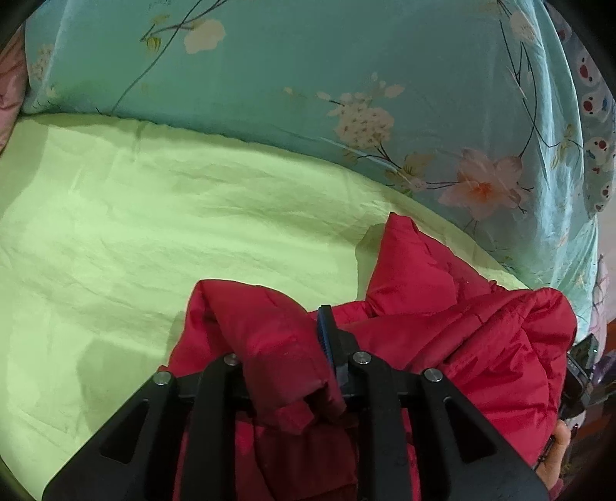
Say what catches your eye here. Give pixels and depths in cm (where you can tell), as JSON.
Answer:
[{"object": "red puffer jacket", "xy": [462, 328]}, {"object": "green bed sheet", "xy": [154, 231], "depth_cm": 15.5}, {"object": "teal floral quilt", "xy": [308, 77], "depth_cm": 13.6}]

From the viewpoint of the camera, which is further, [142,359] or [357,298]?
[357,298]

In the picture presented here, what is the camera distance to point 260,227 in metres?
0.188

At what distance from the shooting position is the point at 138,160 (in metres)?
0.160

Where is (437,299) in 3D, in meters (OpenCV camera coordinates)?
(0.122, 0.041, 0.180)

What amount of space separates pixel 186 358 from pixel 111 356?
0.074 metres

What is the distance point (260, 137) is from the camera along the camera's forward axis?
0.602 feet

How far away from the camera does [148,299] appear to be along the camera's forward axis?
5.47 inches

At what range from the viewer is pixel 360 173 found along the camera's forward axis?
207 mm

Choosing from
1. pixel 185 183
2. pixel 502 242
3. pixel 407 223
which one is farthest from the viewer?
pixel 502 242

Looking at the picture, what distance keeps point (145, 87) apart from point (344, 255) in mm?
237

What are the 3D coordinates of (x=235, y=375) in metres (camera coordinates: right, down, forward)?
(-0.023, 0.045, 0.076)

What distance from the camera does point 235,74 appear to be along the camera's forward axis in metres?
0.135

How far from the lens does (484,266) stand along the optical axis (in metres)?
0.274

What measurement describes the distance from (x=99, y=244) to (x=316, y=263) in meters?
0.179

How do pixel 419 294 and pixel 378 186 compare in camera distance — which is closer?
pixel 419 294

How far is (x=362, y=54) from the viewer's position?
115mm

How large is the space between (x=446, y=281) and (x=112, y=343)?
27.9 cm
